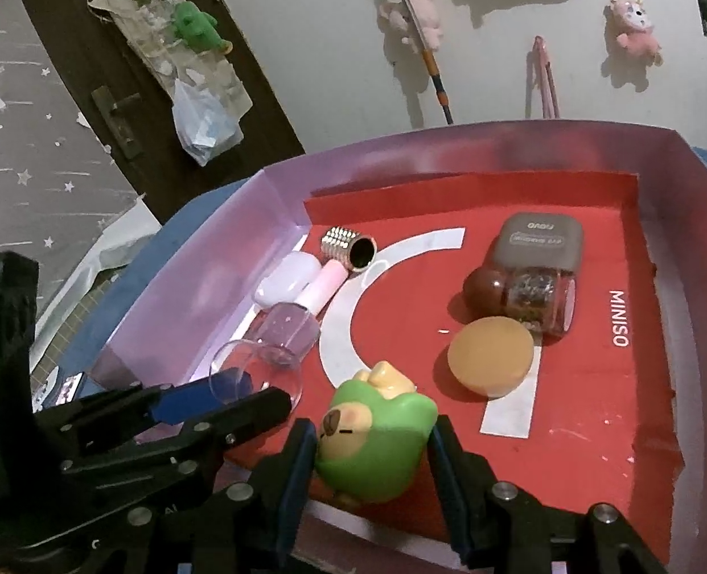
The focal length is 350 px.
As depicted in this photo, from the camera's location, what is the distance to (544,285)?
0.139 meters

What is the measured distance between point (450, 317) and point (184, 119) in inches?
41.63

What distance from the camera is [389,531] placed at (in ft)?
0.363

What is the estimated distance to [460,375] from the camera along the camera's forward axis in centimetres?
13.5

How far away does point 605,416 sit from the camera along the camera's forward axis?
10.5 cm

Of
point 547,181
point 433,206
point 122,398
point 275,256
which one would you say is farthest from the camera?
point 275,256

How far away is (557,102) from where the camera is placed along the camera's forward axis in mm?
977

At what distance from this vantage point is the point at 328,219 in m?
0.293

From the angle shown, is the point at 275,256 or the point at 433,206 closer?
the point at 433,206

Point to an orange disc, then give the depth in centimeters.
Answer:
(490,361), 13.2 centimeters

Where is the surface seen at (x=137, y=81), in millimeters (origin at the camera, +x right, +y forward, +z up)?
(-650, 774, 651)

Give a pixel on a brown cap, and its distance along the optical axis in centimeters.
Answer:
(485, 292), 16.0 centimeters

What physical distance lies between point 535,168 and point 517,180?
1.5 centimetres

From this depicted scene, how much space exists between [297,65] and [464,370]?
4.837ft

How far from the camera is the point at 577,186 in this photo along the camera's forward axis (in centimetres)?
18.1

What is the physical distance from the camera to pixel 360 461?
0.092 meters

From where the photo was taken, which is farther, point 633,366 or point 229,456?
point 229,456

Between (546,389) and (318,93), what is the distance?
4.832 feet

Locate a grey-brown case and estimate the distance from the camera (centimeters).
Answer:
(540,242), 16.1 centimeters

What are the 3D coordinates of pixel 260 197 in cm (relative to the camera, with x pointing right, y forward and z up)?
(-8.1, 29.1, 7.9)
